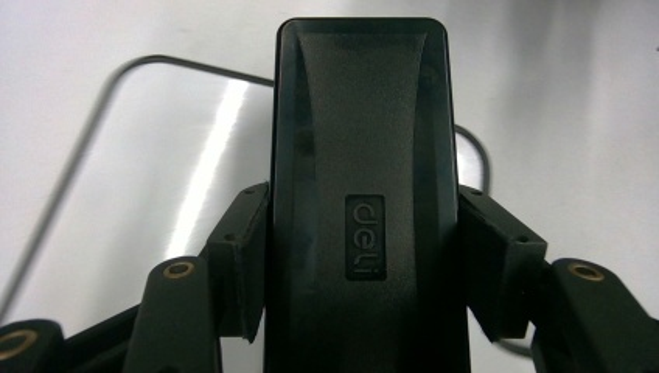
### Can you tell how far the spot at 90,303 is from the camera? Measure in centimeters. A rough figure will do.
12

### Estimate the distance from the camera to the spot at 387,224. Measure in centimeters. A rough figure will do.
8

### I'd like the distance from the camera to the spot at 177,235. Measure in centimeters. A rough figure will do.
13

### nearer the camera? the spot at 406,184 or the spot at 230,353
spot at 406,184

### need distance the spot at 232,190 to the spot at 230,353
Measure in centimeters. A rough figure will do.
6

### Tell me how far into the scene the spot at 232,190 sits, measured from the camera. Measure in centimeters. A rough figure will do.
13

